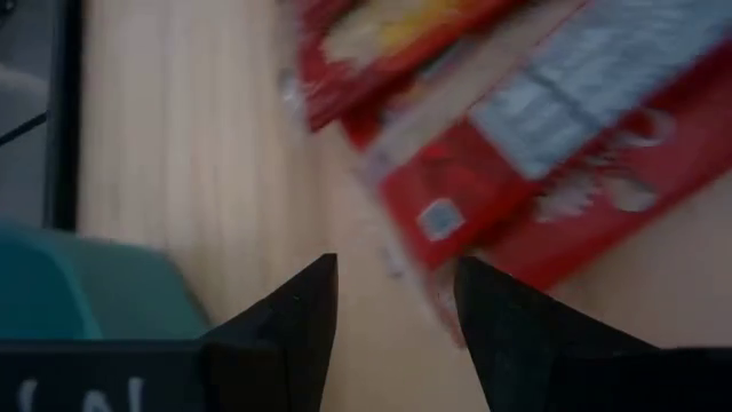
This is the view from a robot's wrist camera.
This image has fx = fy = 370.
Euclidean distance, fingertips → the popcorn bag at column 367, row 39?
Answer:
Around 13.0 centimeters
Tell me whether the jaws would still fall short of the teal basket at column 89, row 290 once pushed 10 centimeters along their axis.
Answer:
No
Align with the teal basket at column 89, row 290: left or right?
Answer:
Left
